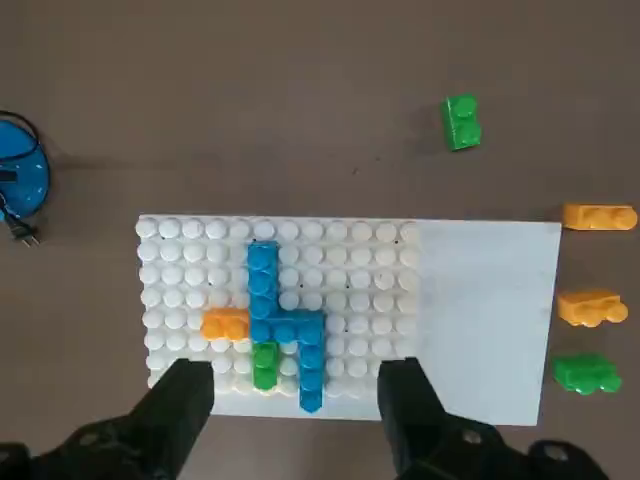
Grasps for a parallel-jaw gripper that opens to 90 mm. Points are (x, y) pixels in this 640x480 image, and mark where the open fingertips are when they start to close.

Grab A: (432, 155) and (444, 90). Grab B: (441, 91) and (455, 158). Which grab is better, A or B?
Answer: B

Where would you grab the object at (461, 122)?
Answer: [[439, 127], [478, 118]]

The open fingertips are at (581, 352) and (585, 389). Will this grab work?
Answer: Yes

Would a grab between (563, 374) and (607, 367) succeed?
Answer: No

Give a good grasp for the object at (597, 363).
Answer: [[555, 386], [611, 360]]

